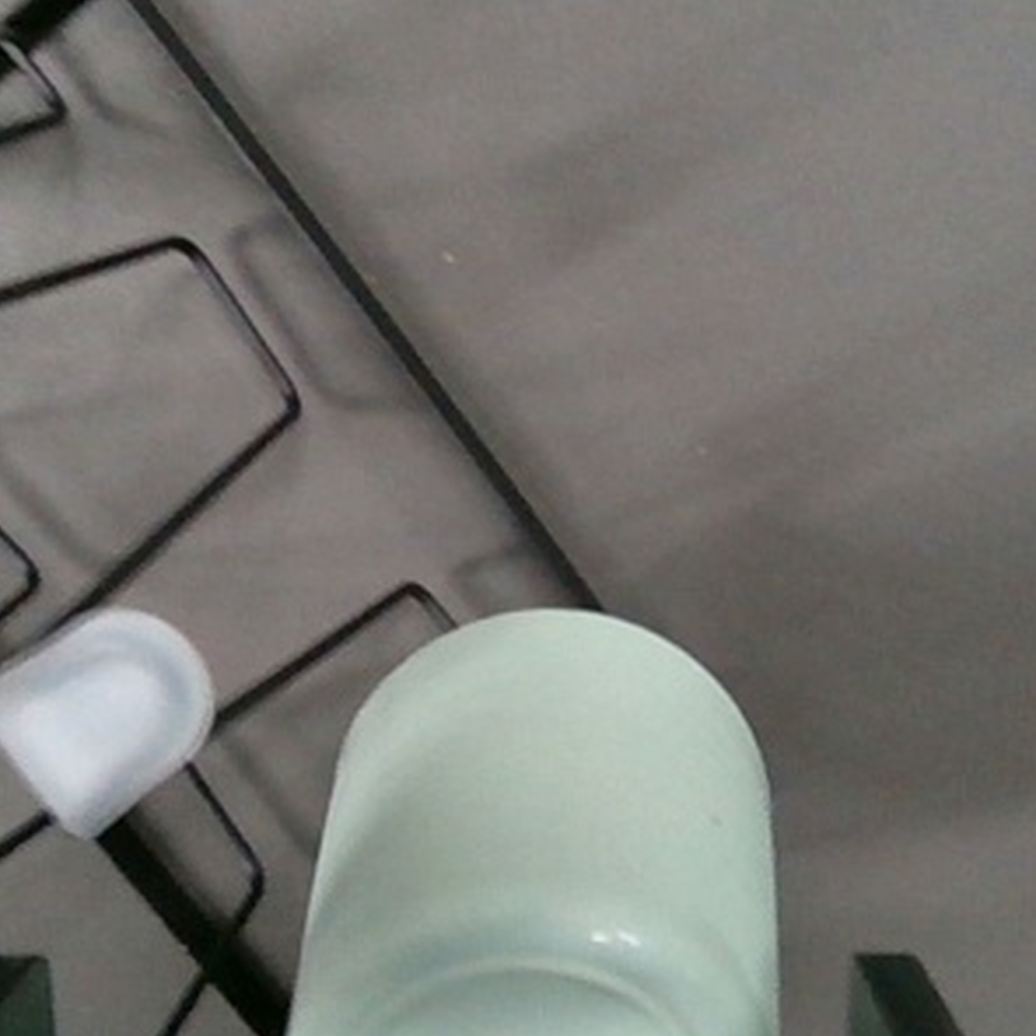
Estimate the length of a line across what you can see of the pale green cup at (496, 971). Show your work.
True size ≈ 5.9 cm
Edges: (299, 971), (778, 971)
Size in the image = 778 - 299 = 479 px
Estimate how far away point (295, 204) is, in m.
0.285
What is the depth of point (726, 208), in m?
0.277
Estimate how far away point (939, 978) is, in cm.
31.9
